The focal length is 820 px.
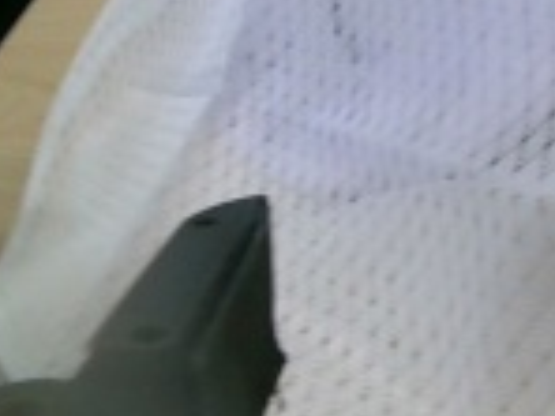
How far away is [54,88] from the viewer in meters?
0.459

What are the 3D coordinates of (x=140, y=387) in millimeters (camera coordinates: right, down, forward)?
(-12, 16, 75)

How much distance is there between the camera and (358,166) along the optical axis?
8.41 inches

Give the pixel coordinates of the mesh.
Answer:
(466, 133)

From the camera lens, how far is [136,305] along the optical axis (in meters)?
0.085

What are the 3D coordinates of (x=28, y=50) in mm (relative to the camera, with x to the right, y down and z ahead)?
(-149, -96, 527)

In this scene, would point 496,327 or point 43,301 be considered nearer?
point 496,327

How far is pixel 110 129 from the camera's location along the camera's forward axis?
0.316 metres

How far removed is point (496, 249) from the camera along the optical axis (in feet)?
0.573

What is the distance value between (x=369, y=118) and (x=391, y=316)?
0.055 m

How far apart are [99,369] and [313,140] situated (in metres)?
0.158

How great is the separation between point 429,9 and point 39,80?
32.7 centimetres

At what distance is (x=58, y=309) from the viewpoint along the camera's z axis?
12.03 inches

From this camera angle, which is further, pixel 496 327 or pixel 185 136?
pixel 185 136

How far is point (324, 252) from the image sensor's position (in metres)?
0.214

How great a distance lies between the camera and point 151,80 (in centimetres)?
30.5

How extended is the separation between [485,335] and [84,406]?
0.374 feet

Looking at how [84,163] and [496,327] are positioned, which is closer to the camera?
[496,327]
